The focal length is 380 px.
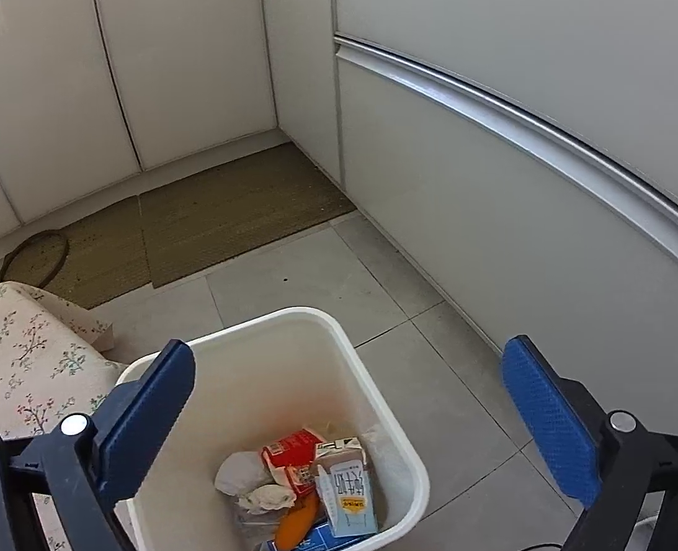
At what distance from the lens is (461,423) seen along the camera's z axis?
1.711 ft

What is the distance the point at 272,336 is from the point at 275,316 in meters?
0.02

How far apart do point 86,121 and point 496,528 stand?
1.14m

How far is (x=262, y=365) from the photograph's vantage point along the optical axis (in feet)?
1.21

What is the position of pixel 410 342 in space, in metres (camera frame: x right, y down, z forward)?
(0.118, 0.112, 0.626)

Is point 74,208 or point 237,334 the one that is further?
point 74,208

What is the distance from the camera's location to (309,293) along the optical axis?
0.71 meters

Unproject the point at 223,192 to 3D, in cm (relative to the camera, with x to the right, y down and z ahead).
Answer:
(-30.1, -20.9, 94.1)

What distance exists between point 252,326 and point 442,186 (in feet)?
0.97

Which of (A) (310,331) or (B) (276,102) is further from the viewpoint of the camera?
(B) (276,102)

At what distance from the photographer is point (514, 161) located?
342 millimetres

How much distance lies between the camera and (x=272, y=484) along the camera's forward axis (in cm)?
44.5

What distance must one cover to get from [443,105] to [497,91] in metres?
0.09

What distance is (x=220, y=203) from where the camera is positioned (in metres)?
0.91

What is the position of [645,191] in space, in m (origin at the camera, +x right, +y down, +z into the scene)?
(0.236, -0.058, 0.219)

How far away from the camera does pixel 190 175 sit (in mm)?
1001

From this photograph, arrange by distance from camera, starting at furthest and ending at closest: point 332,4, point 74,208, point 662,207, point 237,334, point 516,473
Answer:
point 74,208 → point 332,4 → point 516,473 → point 237,334 → point 662,207

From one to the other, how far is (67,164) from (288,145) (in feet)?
2.10

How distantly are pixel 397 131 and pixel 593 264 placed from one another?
32.8cm

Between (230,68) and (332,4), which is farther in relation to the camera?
(230,68)

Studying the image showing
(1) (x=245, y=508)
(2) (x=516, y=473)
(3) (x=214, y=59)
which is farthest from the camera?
(3) (x=214, y=59)

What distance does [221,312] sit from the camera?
0.69 m

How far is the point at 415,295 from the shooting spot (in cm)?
69.4
